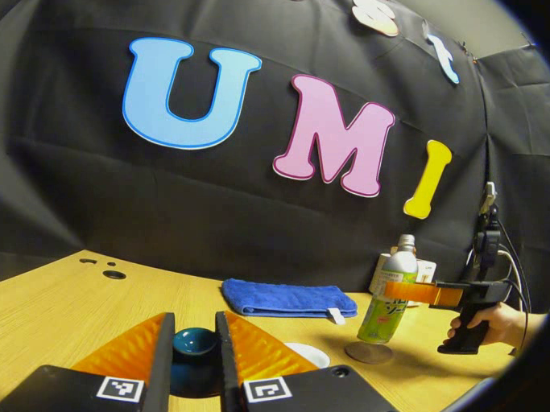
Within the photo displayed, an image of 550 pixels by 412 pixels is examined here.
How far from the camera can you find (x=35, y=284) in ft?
0.88

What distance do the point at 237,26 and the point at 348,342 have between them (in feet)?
2.87

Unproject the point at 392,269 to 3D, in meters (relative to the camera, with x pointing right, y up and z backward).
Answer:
(0.190, -0.109, -0.363)

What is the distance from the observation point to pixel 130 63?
1.506 ft

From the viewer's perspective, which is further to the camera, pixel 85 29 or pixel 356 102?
pixel 356 102

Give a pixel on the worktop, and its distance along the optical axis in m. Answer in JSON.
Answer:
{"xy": [43, 321], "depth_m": 0.193}

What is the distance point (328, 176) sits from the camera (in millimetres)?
666

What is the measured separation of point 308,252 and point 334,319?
0.24 meters

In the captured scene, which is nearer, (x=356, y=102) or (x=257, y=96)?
(x=257, y=96)

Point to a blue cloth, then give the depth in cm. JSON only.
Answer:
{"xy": [289, 298], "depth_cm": 56.1}

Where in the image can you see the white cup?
[308,355]

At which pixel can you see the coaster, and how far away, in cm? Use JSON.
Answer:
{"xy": [370, 353], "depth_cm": 34.4}

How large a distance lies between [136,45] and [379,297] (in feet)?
2.58

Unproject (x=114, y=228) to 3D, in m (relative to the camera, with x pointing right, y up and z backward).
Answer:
(-0.388, -0.069, -0.541)

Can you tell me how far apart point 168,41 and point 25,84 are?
39.8 cm

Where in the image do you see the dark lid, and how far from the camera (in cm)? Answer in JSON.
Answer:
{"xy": [194, 344], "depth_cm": 11.0}

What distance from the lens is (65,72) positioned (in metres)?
0.39

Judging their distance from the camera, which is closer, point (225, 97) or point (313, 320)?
point (313, 320)

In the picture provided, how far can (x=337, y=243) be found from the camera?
2.354ft

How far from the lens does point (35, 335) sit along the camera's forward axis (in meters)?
0.16

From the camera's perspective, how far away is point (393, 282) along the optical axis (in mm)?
350

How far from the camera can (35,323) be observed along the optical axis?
179mm
